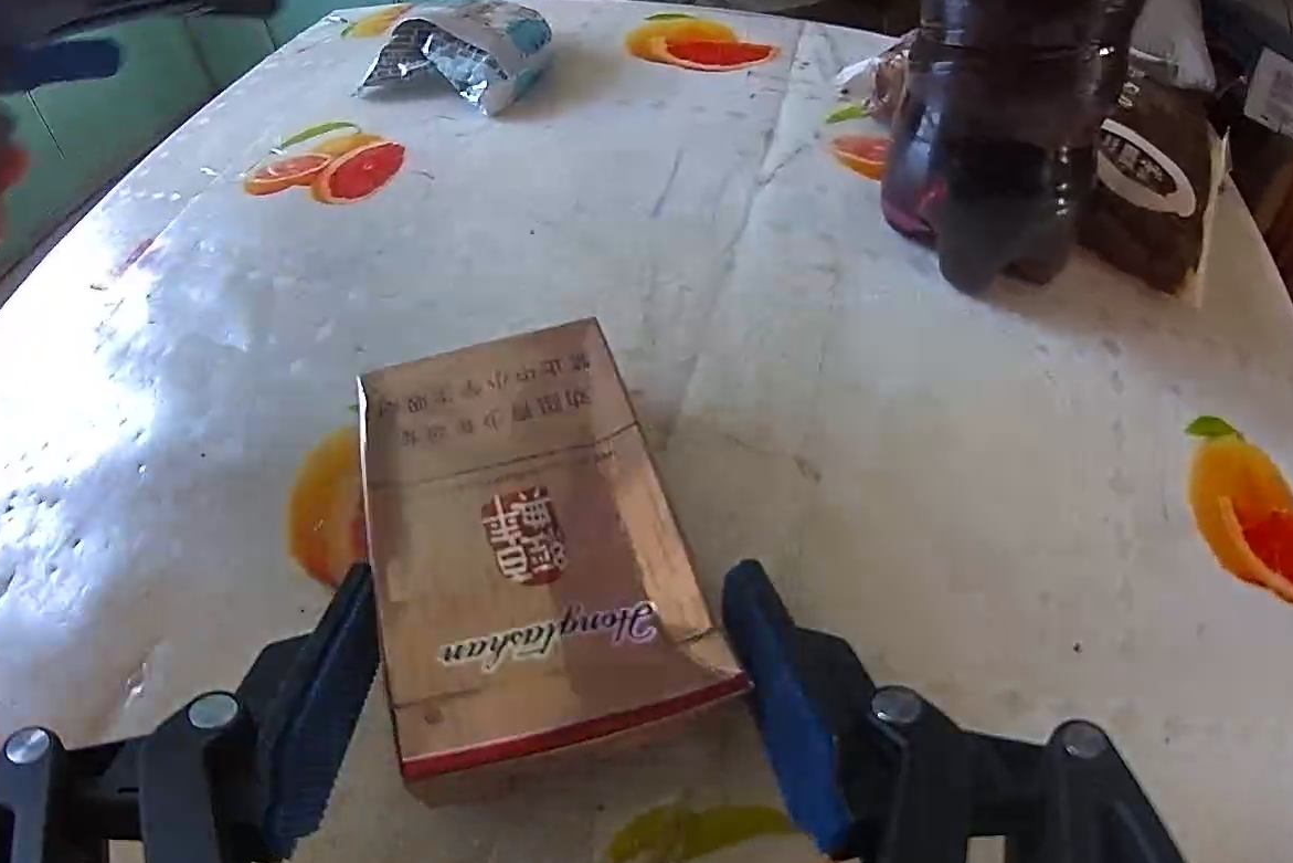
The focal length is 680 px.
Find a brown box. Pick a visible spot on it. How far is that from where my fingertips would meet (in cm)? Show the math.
Where the fingertips would meet: pixel (562, 588), depth: about 12.9 cm
Brown box: pixel (539, 598), depth: about 10.6 cm
Ahead = object depth - fingertip depth = 10.6 - 12.9 = -2.3 cm
Right of the fingertips: about -0.4 cm
Down from the fingertips: about -0.5 cm
Distance = sqrt(ahead^2 + right^2 + down^2) = sqrt((-2.3)^2 + (-0.4)^2 + (-0.5)^2) = 2.4 cm
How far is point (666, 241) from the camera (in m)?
0.19
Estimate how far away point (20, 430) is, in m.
0.19
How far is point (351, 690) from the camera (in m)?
0.10
